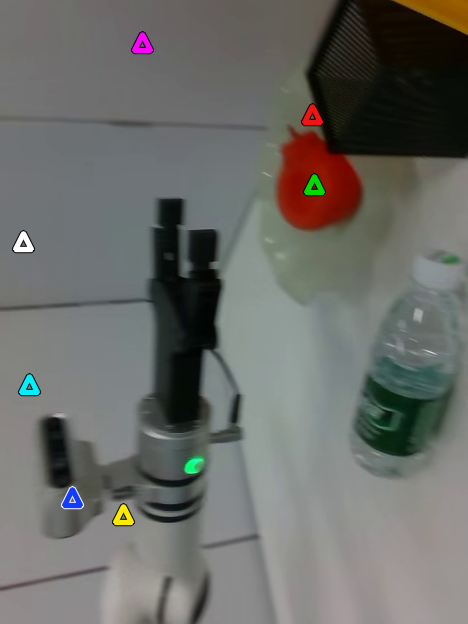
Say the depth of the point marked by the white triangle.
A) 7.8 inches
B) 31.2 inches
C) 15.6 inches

B

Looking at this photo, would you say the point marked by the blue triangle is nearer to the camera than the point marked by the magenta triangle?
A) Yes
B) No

A

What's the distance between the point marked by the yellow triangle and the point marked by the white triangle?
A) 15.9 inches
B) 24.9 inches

A

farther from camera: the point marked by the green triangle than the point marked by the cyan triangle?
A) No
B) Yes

A

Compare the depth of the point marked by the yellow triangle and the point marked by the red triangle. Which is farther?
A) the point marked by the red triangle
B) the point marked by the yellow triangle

B

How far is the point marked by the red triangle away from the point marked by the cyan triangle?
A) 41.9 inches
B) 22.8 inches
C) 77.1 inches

B

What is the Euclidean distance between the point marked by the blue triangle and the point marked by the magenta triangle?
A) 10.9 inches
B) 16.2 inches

B

